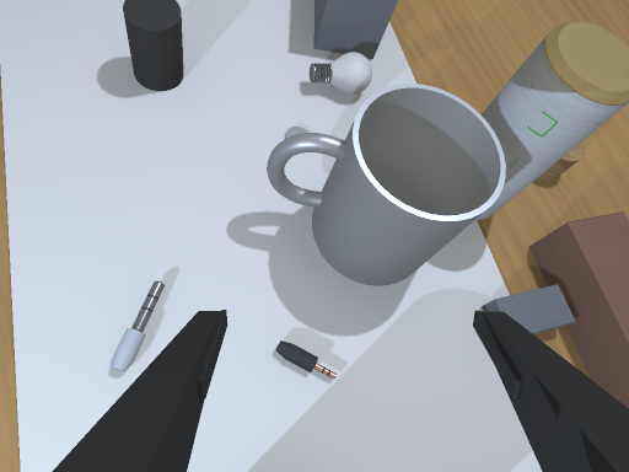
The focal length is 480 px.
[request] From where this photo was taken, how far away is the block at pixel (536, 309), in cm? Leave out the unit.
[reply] 30.3
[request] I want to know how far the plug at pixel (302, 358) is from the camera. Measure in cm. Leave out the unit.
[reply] 26.7
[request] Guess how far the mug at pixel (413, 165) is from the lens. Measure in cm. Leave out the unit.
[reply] 31.1
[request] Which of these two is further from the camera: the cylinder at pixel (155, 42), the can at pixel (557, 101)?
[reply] cylinder
